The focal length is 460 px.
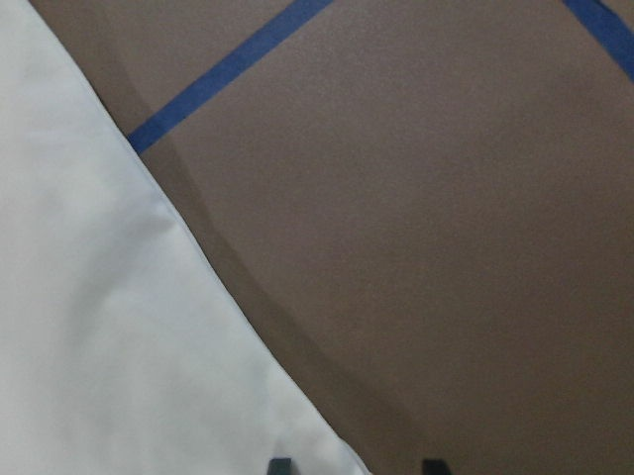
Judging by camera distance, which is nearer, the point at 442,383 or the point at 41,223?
the point at 442,383

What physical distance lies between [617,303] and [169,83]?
0.601 ft

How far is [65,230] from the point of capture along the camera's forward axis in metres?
0.184

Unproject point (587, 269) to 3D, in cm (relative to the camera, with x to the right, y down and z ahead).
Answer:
(8.8, 1.1, 15.0)

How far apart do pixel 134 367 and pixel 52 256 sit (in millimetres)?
57

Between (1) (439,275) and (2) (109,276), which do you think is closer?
(1) (439,275)

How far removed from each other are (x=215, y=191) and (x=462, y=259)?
3.80 inches

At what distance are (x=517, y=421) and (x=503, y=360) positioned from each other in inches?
0.79

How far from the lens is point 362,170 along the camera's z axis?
0.552ft

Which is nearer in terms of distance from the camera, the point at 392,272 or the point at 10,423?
the point at 392,272

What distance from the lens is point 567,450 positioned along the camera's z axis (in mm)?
148

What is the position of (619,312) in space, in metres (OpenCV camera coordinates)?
(0.097, 0.025, 0.147)

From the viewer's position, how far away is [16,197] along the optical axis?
0.620 ft

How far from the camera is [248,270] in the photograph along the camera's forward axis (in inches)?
6.90

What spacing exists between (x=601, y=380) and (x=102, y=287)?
18.4 cm

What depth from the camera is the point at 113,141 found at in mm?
185

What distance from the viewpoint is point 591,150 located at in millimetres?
152

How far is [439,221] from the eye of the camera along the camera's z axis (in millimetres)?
161

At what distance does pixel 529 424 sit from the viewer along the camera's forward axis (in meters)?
0.151

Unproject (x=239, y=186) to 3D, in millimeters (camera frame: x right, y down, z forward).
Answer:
(-31, -19, 178)

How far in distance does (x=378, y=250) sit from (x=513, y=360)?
0.058 meters
